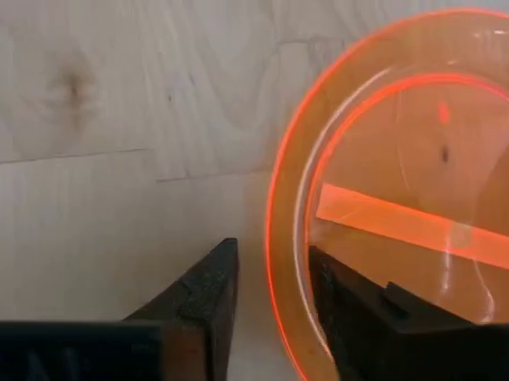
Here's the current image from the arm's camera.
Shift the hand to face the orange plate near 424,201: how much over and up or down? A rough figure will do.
Right by 6 cm, up by 1 cm
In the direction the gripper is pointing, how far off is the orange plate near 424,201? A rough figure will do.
About 2 cm
